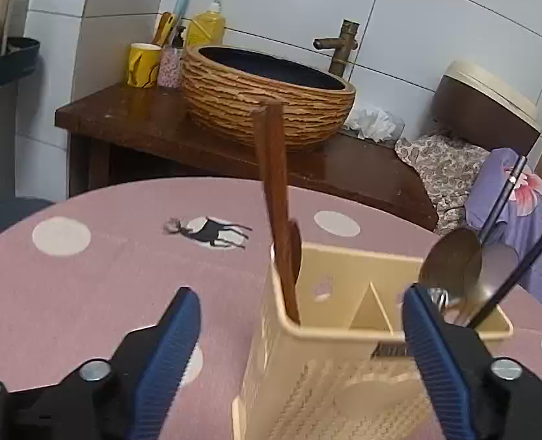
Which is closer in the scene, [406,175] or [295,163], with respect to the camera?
[295,163]

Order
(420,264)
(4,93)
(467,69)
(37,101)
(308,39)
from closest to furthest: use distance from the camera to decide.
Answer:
(420,264) < (4,93) < (37,101) < (467,69) < (308,39)

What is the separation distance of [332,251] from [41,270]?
294mm

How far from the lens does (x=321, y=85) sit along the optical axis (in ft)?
3.08

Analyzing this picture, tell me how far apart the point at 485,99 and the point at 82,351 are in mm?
920

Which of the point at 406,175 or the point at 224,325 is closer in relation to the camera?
the point at 224,325

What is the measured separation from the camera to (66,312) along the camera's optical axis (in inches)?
12.63

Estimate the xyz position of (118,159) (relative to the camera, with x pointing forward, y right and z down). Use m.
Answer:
(0.787, -0.321, -0.121)

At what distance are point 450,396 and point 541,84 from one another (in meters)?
1.28

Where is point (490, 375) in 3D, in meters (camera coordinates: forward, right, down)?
(0.068, 0.044, 0.033)

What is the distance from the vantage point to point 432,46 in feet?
3.20

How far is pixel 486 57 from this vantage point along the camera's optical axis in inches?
37.94

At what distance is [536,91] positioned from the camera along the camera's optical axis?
983 millimetres

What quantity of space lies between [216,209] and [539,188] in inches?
24.78

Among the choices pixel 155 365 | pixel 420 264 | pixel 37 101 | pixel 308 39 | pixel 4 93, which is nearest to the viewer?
pixel 155 365

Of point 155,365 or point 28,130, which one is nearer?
point 155,365

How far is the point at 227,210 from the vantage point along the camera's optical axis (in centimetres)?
54.5

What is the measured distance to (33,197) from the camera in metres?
0.88

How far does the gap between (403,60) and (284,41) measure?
338 mm

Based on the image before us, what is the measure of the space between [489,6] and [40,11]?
1154mm

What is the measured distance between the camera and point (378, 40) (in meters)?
0.99

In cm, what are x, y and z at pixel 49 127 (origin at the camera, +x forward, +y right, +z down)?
(78.8, -50.5, -19.9)

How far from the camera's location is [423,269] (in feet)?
0.80
